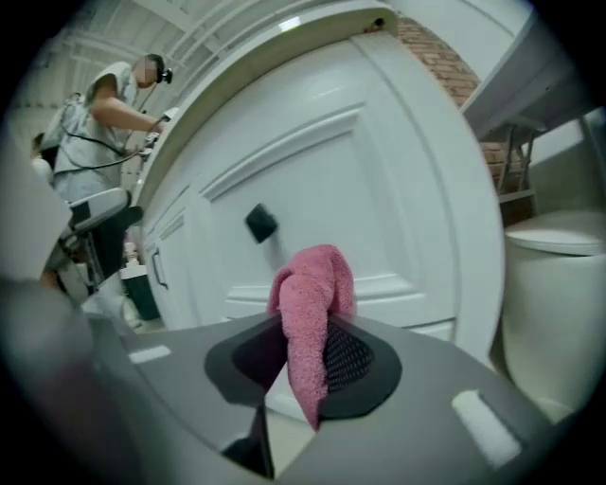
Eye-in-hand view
Determine whether the drawer panel at pixel x=360, y=188 is located at a distance greater than 200 mm from the camera.
Answer: no
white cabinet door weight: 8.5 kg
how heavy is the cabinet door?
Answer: 8.5 kg
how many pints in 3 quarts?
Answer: There are 6 pints in 3 quarts.
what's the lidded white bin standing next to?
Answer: It's standing next to the white cabinet.
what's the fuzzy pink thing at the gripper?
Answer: It's a pink cloth, looks like a small towel.
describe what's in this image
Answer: A gripper holds a pink cloth in front of a white cabinet, with a person wearing head-mounted gear working at the counter on the left and a white bin on the right.
Please compare the point at x=401, y=236 and the point at x=266, y=216 and say which is nearer to the camera.
Answer: point at x=401, y=236
